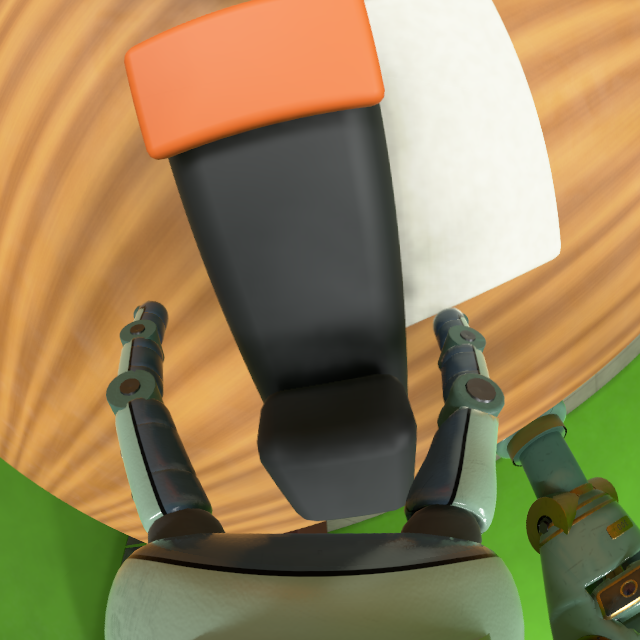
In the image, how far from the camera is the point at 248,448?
0.313 m

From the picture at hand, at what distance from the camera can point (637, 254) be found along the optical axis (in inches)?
7.75

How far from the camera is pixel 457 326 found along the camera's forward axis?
0.084 m

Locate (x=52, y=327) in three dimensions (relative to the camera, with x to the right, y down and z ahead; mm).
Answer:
(-252, 7, 220)

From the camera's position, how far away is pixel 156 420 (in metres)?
0.051

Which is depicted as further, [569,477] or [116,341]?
[569,477]

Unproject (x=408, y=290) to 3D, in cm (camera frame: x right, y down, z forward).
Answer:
(3.3, -1.1, 11.4)

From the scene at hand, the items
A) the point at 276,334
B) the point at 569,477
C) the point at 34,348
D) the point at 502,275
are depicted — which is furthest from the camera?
the point at 569,477

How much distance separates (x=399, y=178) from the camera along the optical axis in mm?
91

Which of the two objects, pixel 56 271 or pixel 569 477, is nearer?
pixel 56 271

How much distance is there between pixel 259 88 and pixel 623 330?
42.9 centimetres

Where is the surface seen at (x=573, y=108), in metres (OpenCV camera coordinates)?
(0.182, -0.152, 0.136)

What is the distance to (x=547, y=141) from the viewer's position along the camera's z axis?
15.3 cm

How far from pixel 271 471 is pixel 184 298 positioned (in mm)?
169

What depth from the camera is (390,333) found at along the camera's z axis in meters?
0.089

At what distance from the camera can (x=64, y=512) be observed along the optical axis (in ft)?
5.060

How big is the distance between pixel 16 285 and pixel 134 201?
0.169 m

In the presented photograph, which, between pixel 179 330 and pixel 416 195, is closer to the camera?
pixel 416 195

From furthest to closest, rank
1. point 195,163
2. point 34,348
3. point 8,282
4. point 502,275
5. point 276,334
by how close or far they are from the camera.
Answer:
point 34,348, point 8,282, point 502,275, point 276,334, point 195,163

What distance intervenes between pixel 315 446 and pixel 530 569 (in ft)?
8.074

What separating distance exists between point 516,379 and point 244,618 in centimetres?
33.2

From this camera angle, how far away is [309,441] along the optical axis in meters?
0.075

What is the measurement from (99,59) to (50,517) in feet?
9.384
